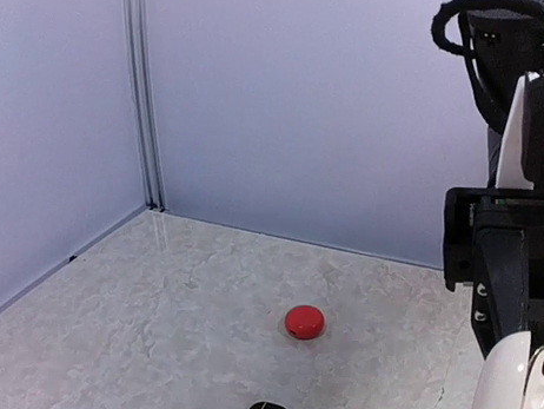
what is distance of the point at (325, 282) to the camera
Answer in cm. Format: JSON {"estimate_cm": 59.5}
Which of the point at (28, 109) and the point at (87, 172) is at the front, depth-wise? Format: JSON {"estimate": "point at (28, 109)"}
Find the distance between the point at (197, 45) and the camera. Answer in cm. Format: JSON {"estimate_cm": 72.4}
